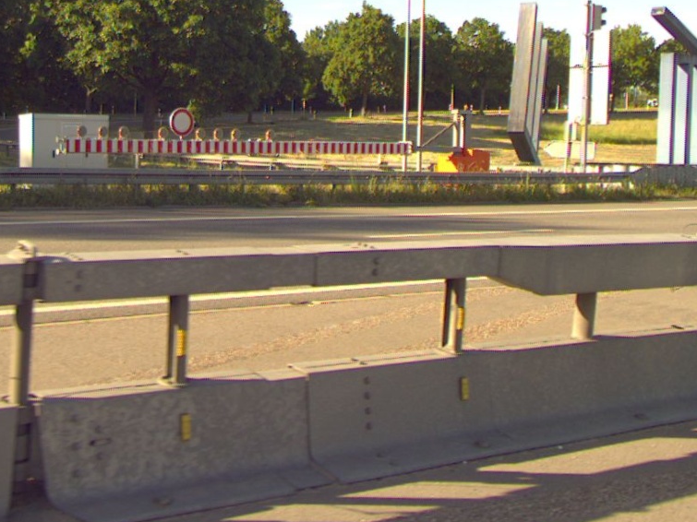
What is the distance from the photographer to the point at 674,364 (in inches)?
228

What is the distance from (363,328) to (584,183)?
883 inches

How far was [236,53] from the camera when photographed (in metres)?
48.6

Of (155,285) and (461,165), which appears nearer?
(155,285)

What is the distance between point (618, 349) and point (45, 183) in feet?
43.7

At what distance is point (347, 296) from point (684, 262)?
2.49m

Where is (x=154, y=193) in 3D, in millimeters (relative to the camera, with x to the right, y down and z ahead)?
(-3881, -1277, 17974)

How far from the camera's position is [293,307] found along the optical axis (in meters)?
6.63

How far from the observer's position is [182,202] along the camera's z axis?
56.8 feet

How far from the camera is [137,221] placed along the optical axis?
1282 cm

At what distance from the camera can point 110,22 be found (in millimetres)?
43880

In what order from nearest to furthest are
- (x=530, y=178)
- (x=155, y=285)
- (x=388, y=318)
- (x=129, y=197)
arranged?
(x=155, y=285) < (x=388, y=318) < (x=129, y=197) < (x=530, y=178)

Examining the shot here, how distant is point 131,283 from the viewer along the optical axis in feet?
11.4

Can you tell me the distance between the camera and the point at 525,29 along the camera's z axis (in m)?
72.7

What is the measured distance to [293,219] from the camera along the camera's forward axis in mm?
14143

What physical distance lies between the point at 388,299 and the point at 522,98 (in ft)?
219

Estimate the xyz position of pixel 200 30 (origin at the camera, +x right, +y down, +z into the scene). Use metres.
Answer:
(-7.45, -11.24, 45.25)

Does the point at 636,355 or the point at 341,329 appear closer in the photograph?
the point at 636,355

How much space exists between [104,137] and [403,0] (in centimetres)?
1732

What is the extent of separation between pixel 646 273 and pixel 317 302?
229 centimetres

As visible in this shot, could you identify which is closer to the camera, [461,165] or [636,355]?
[636,355]

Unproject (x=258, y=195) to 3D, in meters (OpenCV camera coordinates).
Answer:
(-1.98, -1.37, 19.82)

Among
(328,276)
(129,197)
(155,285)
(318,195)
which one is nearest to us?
(155,285)
